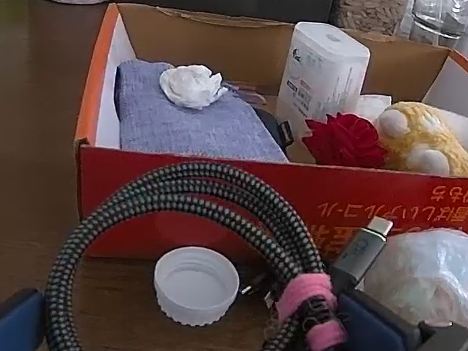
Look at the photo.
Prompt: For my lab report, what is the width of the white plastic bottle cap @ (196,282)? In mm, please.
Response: approximately 41 millimetres

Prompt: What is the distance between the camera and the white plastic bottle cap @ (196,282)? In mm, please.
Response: approximately 240 millimetres

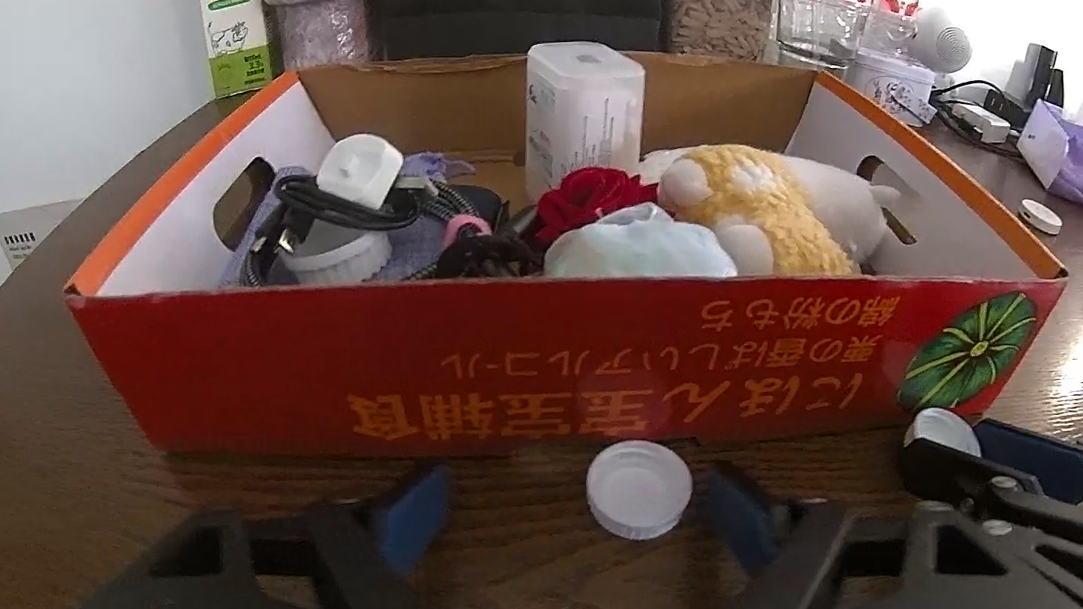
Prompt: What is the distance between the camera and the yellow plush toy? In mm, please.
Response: approximately 190 millimetres

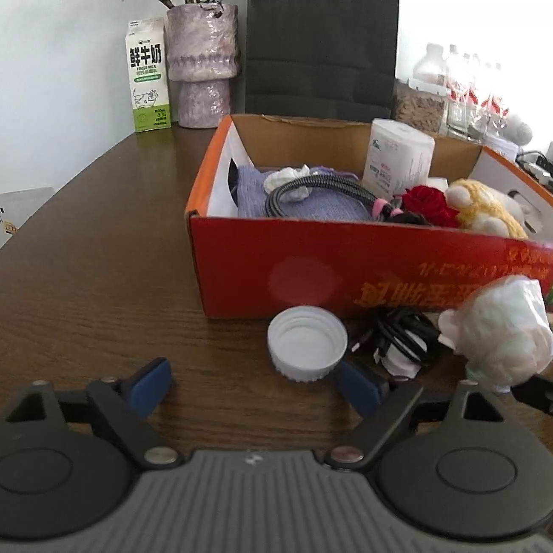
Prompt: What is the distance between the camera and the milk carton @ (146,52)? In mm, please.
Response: approximately 442 millimetres

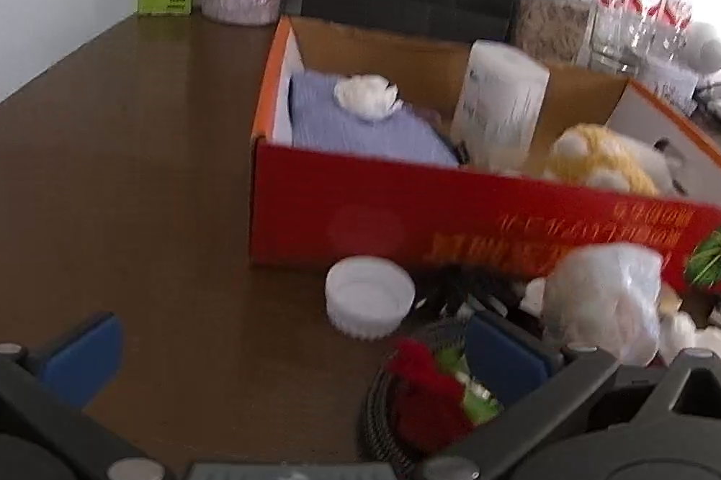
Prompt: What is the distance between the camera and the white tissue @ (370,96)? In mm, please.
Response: approximately 328 millimetres

